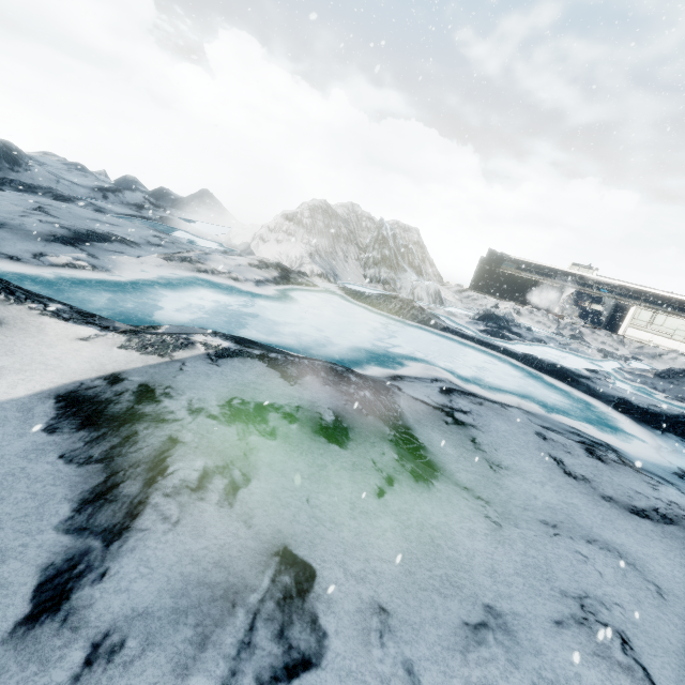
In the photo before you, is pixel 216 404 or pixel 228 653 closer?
pixel 228 653

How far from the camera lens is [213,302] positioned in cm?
1209

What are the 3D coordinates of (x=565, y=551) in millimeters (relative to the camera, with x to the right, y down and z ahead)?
(2708, 2539, 4156)

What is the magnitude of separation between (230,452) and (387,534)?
191cm

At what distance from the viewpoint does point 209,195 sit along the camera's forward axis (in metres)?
51.0

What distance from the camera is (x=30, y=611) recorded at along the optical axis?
2209mm

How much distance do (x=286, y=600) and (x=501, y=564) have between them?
95.7 inches

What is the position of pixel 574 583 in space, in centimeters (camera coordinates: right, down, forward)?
(250, 260, 370)

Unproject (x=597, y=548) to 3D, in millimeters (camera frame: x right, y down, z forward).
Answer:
(3290, 2655, 4414)

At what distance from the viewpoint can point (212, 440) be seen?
390 cm

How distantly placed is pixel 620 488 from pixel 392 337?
8.95 meters

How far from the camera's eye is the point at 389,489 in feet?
13.8

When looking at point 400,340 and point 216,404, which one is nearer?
point 216,404

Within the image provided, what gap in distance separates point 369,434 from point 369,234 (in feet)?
94.6

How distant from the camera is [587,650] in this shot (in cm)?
298

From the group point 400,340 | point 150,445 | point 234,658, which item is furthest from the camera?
point 400,340

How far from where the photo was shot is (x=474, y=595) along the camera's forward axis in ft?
10.5

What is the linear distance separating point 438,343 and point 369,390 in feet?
32.1

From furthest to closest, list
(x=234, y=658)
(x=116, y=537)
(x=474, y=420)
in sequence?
(x=474, y=420), (x=116, y=537), (x=234, y=658)

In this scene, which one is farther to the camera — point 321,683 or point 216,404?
point 216,404

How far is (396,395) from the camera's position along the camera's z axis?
728 centimetres

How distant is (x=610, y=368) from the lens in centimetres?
1981

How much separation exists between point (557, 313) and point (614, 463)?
31.4 metres
